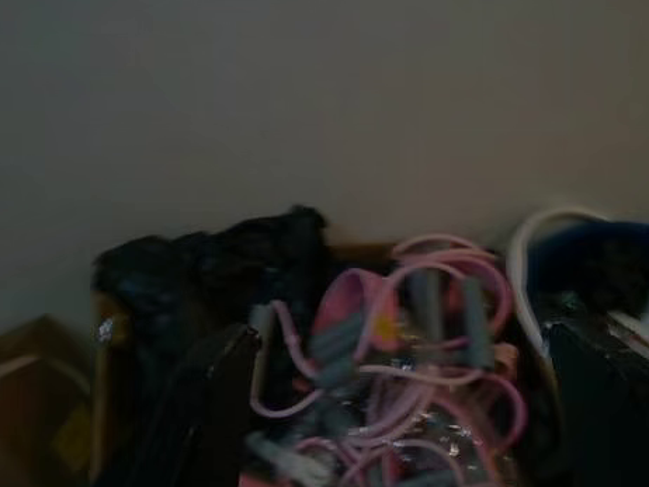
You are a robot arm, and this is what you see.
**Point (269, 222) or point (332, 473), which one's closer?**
point (332, 473)

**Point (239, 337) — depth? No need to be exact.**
0.10 meters

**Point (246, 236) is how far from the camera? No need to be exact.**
0.70 meters

